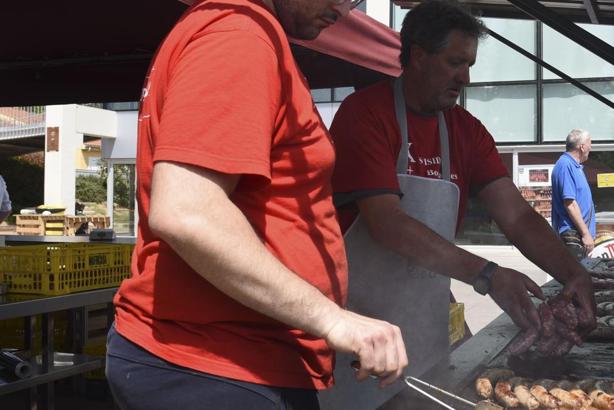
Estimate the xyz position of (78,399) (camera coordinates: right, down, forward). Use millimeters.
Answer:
(-1896, 1645, 6890)

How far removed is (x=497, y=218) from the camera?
348 cm

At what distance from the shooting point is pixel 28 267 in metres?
4.87

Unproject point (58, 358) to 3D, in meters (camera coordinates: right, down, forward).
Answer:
(-1.63, 1.02, 5.46)

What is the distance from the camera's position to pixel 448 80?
2885 millimetres

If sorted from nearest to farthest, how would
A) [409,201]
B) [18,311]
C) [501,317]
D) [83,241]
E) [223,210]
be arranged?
1. [223,210]
2. [409,201]
3. [501,317]
4. [18,311]
5. [83,241]

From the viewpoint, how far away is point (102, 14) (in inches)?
197

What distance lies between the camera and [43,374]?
196 inches

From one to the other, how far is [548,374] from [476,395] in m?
0.47

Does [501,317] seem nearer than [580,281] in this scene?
No

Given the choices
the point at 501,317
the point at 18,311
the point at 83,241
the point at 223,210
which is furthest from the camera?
the point at 83,241

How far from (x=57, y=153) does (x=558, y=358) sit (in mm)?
25267

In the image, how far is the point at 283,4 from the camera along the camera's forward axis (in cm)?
192

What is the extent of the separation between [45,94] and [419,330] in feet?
20.1

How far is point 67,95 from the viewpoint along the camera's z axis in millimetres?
7874

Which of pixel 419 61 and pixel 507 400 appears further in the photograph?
pixel 419 61

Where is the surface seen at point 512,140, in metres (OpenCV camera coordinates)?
(4.62, -1.46, 16.53)

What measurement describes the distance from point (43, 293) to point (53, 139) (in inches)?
895

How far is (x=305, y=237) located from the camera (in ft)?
5.91

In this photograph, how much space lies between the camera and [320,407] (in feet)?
7.83

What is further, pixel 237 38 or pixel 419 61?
pixel 419 61

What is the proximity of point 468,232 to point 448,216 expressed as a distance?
49.1 ft

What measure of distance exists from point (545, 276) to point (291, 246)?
1250 cm
